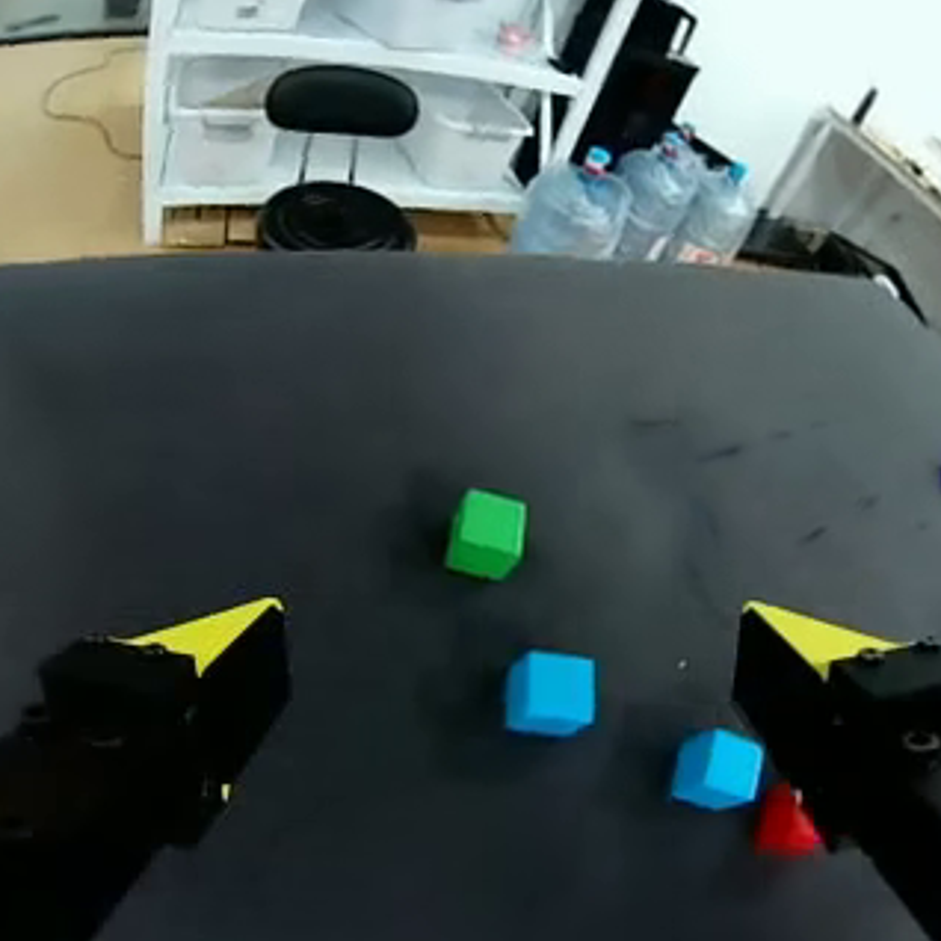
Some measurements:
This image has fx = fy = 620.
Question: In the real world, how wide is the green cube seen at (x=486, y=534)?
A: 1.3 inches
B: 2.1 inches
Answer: A: 1.3 inches

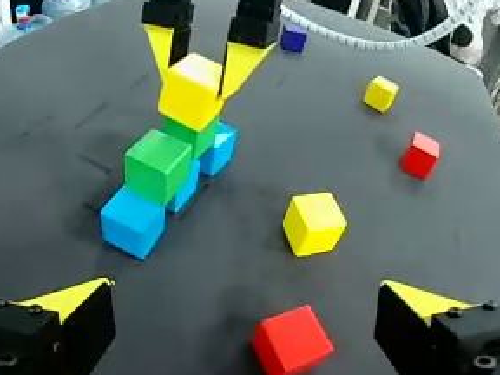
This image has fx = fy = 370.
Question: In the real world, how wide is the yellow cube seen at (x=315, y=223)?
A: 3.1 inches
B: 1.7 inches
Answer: B: 1.7 inches

